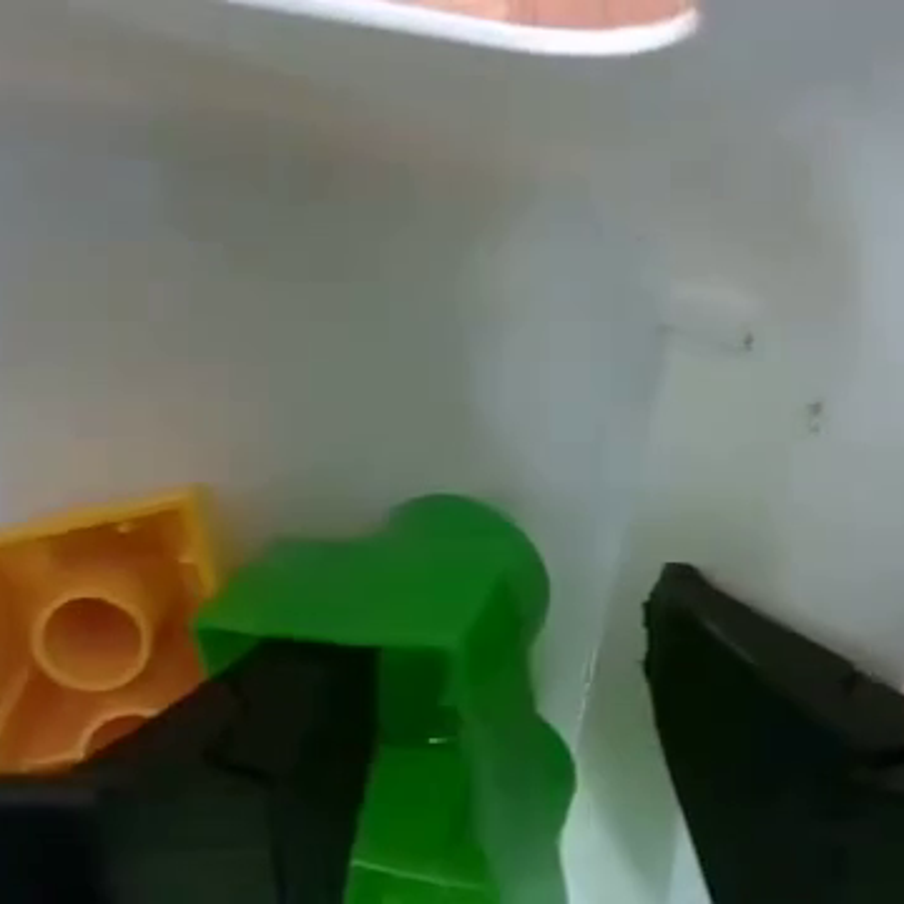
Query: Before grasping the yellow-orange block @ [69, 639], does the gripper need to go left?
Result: yep
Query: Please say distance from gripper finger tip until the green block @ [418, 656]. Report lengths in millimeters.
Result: I estimate 26 mm.
